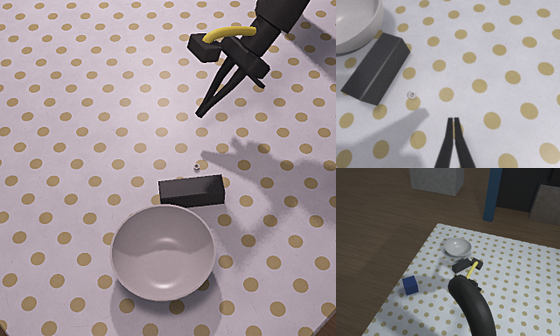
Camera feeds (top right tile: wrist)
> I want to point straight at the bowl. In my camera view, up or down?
up
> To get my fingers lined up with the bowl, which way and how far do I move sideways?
left: 0.191 m
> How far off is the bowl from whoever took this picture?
about 0.243 m
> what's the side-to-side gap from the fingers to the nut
left: 0.060 m
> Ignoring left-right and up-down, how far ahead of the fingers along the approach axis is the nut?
about 0.064 m
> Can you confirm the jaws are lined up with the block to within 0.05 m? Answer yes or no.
no
